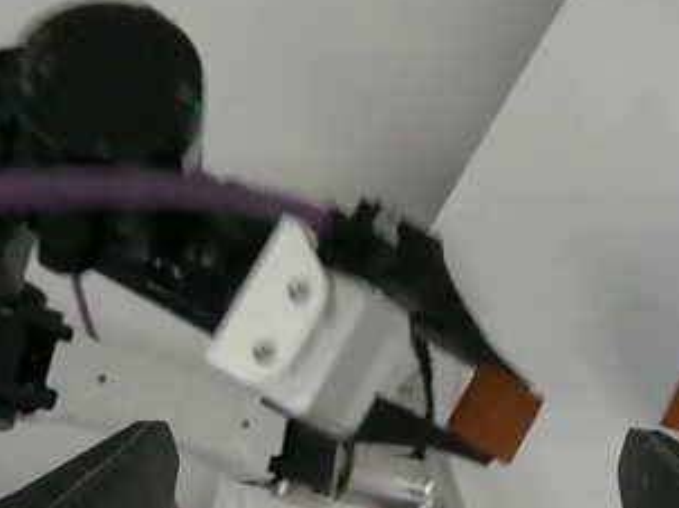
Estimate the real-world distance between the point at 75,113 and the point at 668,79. The distance of the point at 75,113 from the point at 668,79 is about 49.1cm.
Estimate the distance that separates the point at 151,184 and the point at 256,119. The distance of the point at 151,184 from the point at 256,119 is about 67.9cm.
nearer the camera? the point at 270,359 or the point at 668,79 Between the point at 668,79 and the point at 270,359, the nearer to the camera turns out to be the point at 270,359.
